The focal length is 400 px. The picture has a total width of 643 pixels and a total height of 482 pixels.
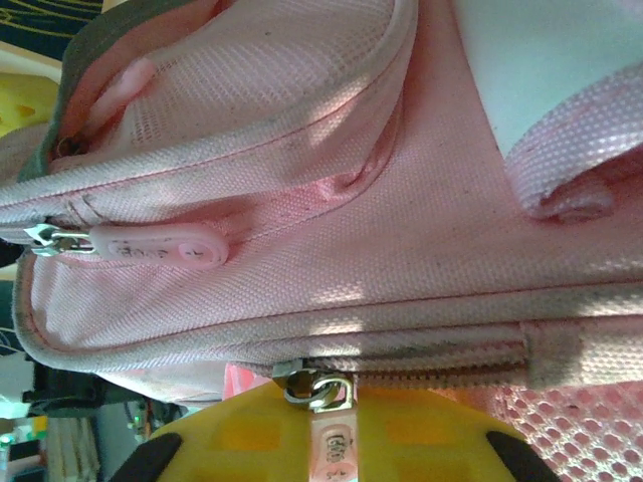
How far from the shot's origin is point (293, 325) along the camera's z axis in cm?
7.5

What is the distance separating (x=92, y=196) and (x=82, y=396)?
0.502 m

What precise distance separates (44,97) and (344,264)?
148mm

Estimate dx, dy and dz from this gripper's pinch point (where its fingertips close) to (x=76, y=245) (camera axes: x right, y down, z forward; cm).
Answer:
(-6.3, -3.4, 0.5)

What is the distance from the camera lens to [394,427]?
0.066 m

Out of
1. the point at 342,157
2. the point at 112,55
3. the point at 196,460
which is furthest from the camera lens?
the point at 112,55

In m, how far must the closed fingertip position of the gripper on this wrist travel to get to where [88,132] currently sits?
0.093

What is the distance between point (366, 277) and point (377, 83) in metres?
0.037

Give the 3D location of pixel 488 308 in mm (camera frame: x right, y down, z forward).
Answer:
(28, 10, 65)

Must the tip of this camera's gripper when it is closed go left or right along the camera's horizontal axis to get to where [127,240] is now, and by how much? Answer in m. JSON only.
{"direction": "left", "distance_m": 0.046}

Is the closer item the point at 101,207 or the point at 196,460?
the point at 196,460

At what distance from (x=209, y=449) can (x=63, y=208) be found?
0.217 feet

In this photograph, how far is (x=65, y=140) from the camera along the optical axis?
0.106 meters

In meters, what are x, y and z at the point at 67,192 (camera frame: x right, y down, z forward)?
(-0.057, -0.012, 0.089)

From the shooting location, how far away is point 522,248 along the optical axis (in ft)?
0.217

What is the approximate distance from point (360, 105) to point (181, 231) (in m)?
0.046

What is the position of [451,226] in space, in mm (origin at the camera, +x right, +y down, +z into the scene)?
(24, -3, 72)

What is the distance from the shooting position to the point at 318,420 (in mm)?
72

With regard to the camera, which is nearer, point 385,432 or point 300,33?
point 385,432

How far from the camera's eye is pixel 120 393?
525mm

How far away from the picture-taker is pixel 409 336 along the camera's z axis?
0.070 m

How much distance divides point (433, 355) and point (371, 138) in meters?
0.044

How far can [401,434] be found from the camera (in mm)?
63

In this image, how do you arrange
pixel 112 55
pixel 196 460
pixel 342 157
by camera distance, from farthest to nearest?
pixel 112 55
pixel 342 157
pixel 196 460

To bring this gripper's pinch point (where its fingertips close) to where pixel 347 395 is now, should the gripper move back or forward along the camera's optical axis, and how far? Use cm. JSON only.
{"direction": "back", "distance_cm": 2.1}

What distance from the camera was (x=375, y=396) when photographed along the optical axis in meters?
0.075

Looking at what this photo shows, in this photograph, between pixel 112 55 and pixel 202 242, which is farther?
pixel 112 55
